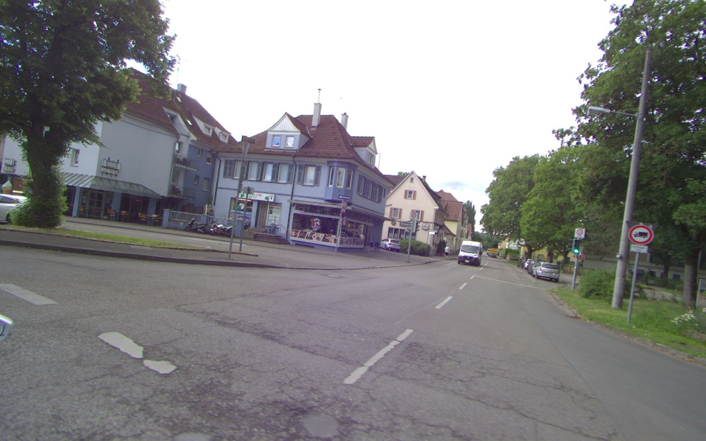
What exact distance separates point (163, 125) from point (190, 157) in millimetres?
4581

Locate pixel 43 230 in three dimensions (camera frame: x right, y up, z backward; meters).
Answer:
(-11.34, 0.01, -13.23)

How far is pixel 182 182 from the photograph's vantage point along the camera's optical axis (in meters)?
37.0

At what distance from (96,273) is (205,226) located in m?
21.6

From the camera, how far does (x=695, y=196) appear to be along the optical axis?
17644 millimetres

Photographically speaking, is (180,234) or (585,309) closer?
(585,309)

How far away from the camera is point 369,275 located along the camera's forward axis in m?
15.0

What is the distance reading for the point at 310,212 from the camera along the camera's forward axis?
29895mm

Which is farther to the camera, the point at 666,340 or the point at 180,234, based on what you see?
the point at 180,234

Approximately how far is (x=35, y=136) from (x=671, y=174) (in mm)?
27232

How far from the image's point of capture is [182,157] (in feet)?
120

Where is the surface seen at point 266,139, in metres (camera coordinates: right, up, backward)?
(-8.30, 8.27, -34.28)

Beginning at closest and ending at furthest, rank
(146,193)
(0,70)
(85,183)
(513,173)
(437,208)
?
(0,70), (85,183), (146,193), (437,208), (513,173)

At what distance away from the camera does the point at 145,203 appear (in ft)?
128

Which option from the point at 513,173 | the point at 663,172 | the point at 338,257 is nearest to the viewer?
the point at 663,172

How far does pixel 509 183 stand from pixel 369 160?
182ft

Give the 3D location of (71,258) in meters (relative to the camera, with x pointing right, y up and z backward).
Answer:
(-7.27, -0.69, -9.33)

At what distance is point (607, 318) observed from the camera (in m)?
11.8

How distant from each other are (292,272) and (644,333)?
10698 mm

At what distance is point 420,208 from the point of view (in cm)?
4878

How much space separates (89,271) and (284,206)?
23065 millimetres

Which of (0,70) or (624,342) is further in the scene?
(0,70)

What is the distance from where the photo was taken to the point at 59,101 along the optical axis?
39.3 ft
